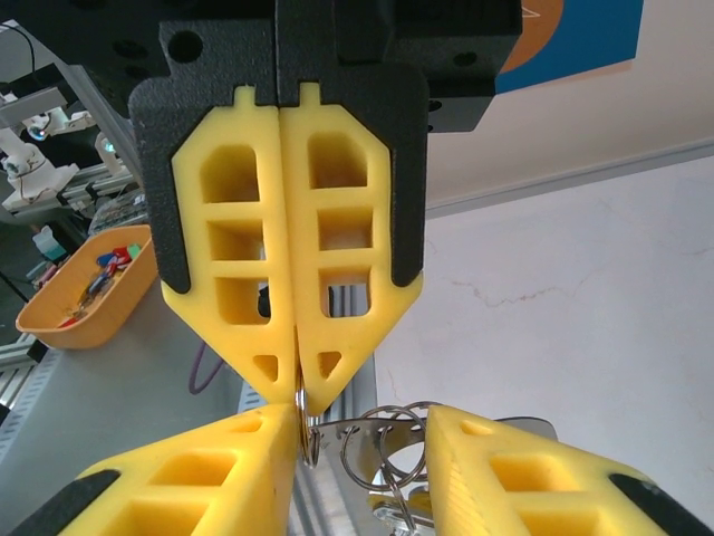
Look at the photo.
**Quick one: depth of the spot at pixel (543,118)? I need it in m. Just the number.**
0.71

**depth of the spot at pixel (98,388)
I need it in m. Just the number.**
0.62

**depth of the spot at pixel (415,340)
I need it in m. Just the number.**
0.54

**From the camera's viewpoint, is the spot at pixel (145,140) closer in than the spot at pixel (392,365)?**
yes

